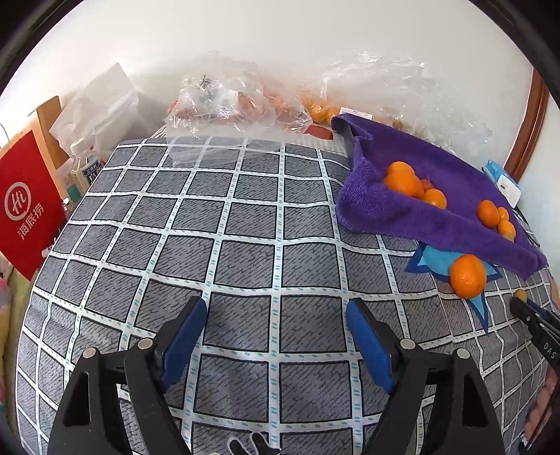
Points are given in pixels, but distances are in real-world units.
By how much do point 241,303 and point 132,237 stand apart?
0.099 m

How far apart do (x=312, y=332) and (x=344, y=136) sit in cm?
26.8

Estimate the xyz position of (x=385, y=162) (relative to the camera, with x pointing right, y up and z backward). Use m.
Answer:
(0.143, 0.107, -0.245)

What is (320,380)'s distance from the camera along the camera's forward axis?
0.304ft

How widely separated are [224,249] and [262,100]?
0.715 ft

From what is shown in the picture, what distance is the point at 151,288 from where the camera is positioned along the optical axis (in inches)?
4.53

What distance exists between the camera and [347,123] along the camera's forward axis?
24.4cm

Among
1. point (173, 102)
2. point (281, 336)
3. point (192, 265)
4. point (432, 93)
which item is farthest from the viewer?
point (173, 102)

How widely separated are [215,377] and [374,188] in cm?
15.7

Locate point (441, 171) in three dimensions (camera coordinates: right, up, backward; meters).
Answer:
(0.280, 0.122, -0.272)

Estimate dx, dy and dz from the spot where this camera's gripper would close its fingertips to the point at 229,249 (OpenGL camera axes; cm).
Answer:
(-3.2, 3.1, -1.1)

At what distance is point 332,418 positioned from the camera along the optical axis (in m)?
0.078

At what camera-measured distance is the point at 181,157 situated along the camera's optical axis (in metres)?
0.199

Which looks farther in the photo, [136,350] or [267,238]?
[267,238]

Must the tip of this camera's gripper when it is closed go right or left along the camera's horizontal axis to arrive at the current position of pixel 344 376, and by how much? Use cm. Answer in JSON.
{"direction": "right", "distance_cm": 3.6}

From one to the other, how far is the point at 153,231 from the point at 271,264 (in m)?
0.092

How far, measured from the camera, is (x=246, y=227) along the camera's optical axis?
0.155 metres

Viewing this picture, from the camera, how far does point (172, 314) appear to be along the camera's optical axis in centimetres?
10.8

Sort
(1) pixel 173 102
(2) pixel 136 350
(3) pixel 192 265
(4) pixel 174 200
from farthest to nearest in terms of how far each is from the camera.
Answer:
1. (1) pixel 173 102
2. (4) pixel 174 200
3. (3) pixel 192 265
4. (2) pixel 136 350

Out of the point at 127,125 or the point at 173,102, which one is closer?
the point at 127,125

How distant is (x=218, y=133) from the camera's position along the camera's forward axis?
0.223m

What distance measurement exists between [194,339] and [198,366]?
0.021 meters

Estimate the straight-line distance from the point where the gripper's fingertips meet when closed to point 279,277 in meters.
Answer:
0.014

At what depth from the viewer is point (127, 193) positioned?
6.46 inches

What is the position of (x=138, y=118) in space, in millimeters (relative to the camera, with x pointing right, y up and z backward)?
(-282, 255, -316)

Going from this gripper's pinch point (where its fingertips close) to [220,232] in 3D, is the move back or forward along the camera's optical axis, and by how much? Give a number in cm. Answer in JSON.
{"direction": "forward", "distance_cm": 1.9}

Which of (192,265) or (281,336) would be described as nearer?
(281,336)
